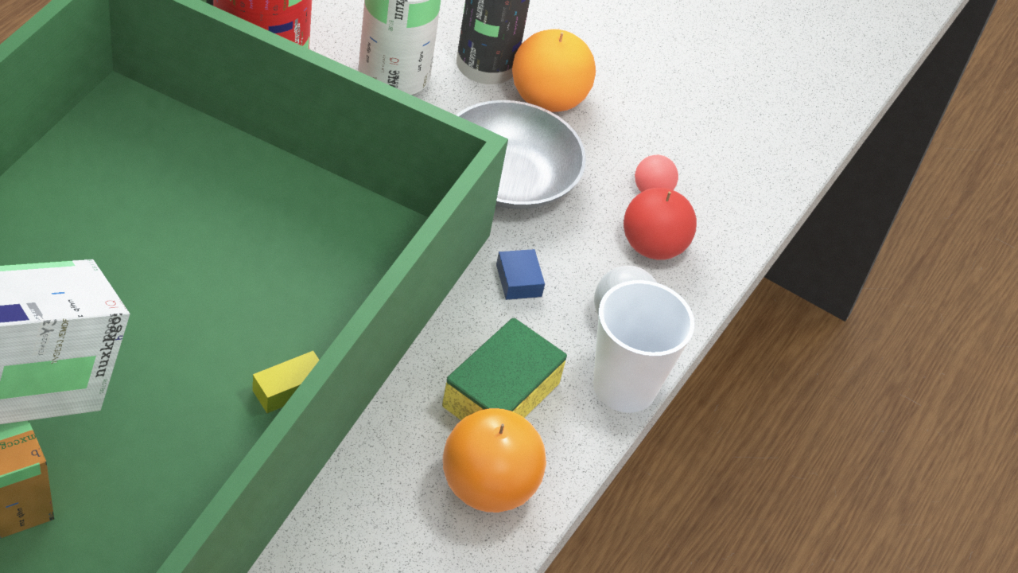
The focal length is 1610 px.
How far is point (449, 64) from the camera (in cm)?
156.1
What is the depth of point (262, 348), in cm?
130.3
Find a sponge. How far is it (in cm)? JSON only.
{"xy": [505, 373], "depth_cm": 127.6}
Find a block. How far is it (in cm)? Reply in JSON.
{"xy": [520, 274], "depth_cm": 137.4}
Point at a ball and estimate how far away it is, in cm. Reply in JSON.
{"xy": [656, 173], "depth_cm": 145.2}
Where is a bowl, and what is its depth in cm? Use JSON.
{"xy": [531, 152], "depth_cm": 149.2}
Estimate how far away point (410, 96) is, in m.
1.349
